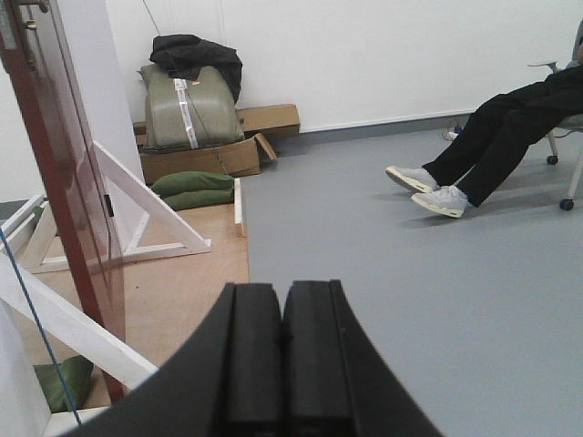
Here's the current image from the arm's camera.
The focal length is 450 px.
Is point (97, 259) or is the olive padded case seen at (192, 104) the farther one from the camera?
olive padded case seen at (192, 104)
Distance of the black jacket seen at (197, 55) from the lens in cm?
295
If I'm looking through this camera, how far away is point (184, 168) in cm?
298
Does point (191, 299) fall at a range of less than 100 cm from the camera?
no
